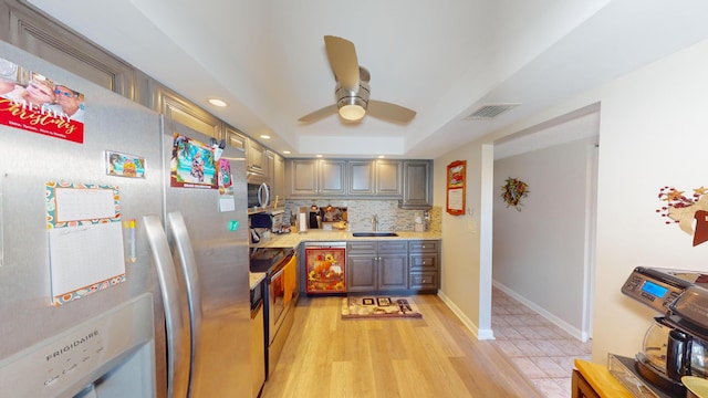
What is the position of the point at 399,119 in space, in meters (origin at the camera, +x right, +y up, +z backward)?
(0.37, 0.63, -1.89)

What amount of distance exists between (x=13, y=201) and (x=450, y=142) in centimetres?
282

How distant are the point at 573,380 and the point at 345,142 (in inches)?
118

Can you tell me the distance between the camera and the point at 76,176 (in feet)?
1.59

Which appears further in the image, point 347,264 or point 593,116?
point 347,264

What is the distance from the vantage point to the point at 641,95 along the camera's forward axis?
3.70 feet

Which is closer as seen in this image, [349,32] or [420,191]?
[349,32]

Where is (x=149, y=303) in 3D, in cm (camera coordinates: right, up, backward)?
(-55, -28, -64)

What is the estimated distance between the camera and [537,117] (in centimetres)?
176

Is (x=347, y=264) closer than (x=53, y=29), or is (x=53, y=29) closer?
(x=53, y=29)

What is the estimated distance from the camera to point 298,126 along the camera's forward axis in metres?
2.91

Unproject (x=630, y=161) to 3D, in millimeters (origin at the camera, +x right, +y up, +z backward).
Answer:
(1361, 183, -1166)

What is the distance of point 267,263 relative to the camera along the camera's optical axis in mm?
2092

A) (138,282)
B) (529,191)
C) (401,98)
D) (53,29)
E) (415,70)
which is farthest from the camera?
(529,191)

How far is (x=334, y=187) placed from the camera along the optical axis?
11.9 ft

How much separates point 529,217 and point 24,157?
13.5ft

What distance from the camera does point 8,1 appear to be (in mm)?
696

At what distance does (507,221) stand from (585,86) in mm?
2767

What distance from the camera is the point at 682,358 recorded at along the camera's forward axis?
773mm

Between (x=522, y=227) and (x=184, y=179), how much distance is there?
3958 millimetres

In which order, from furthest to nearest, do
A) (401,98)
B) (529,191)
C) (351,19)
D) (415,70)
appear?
(529,191) > (401,98) > (415,70) > (351,19)

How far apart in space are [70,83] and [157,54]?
73cm

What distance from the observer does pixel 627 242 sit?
1.19m
